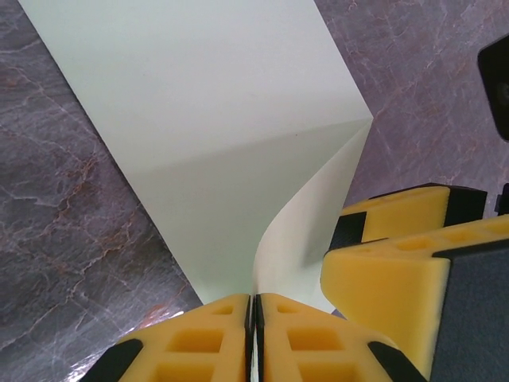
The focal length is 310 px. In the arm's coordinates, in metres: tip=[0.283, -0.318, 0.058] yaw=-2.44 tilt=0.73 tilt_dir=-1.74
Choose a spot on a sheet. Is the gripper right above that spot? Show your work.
Sheet: at (215, 119)
Where the gripper would land: (193, 273)
Gap right in the picture ≈ 0.011 m
Gap up in the picture ≈ 0.065 m
Picture right, in the arm's axes = (cos(yaw), sin(yaw)) = (cos(-2.44), sin(-2.44)) = (-0.764, -0.645)
Picture up, in the arm's axes = (-sin(yaw), cos(yaw)) = (0.645, -0.764)
Move = gap right · picture right + gap up · picture up = 0.011 · (-0.764, -0.645) + 0.065 · (0.645, -0.764) = (0.034, -0.057) m
New position = tip + move = (0.283, -0.318) + (0.034, -0.057) = (0.317, -0.375) m
Distance to move = √(0.034² + (-0.057)²) = 0.066 m
Lined up (within 0.02 m)? 0.066 ≥ 0.02, so no
